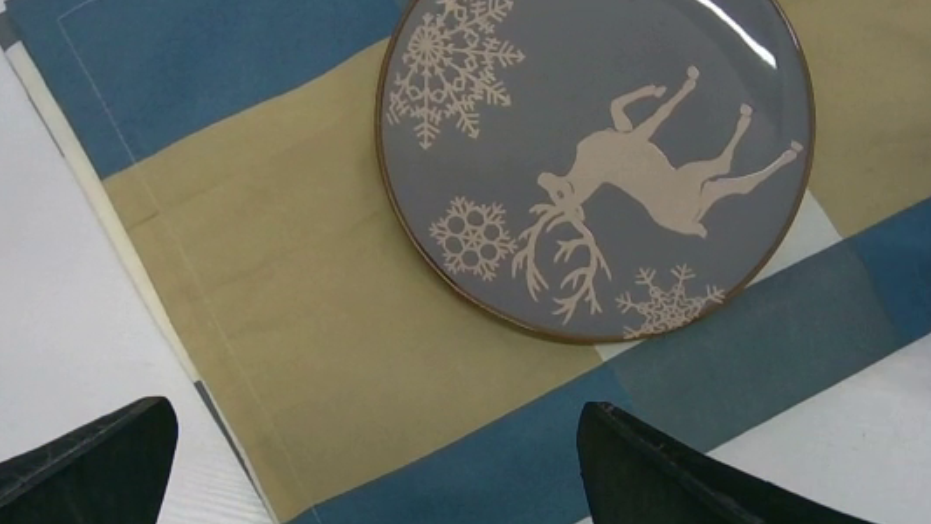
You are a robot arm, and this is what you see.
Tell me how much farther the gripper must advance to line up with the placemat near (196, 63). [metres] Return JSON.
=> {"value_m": 0.241}
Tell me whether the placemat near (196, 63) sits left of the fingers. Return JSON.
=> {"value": true}
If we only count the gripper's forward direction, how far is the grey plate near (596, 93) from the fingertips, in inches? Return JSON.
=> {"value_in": 9.0}
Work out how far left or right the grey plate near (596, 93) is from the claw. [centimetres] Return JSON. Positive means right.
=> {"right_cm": 10.2}
